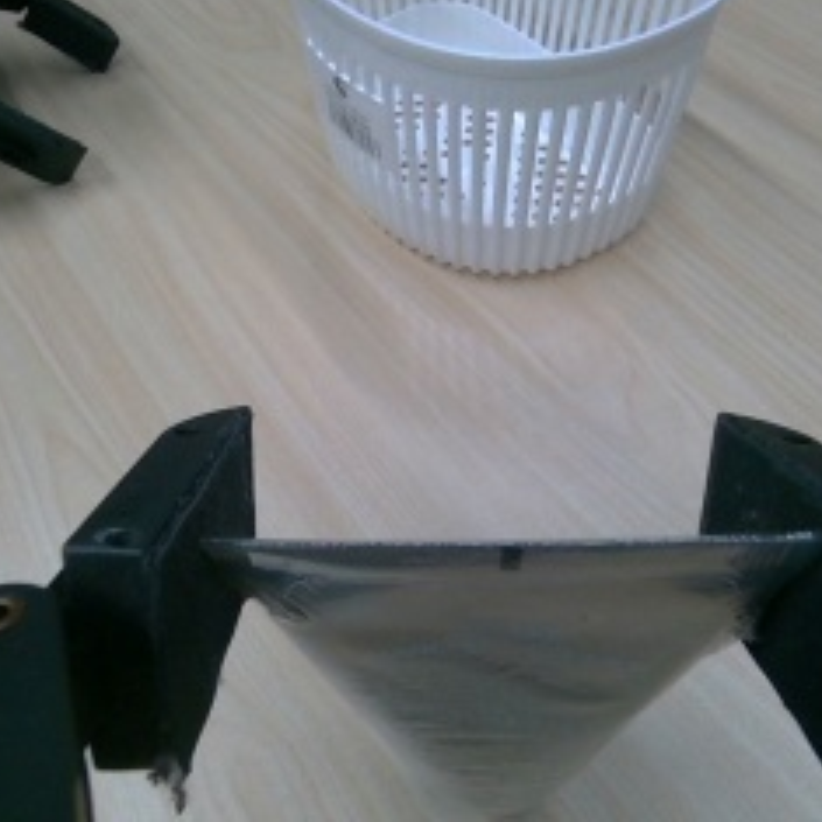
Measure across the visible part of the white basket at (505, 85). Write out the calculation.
Physical size ≈ 12.3 cm
Edge pixels: (327, 127), (673, 127)
Size in pixels = 673 - 327 = 346 px
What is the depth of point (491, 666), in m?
0.080
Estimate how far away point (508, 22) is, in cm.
33.2
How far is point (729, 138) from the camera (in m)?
0.336
